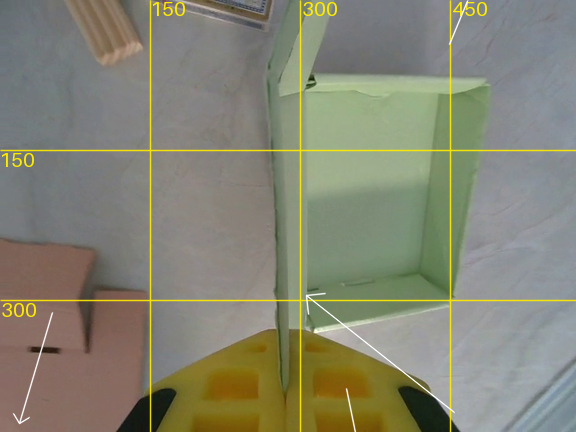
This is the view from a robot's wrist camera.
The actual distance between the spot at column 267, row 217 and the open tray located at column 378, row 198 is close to 8.2 cm.
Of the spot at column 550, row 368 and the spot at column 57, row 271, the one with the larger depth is the spot at column 550, row 368.
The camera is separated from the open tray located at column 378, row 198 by 25.5 cm.
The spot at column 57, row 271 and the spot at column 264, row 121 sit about 17.6 cm from each other.
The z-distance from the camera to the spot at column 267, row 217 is 26.2 cm.
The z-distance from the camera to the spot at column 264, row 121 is 25.2 cm.
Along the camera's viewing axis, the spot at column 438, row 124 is 24.6 cm out.
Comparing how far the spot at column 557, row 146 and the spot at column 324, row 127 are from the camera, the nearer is the spot at column 324, row 127.
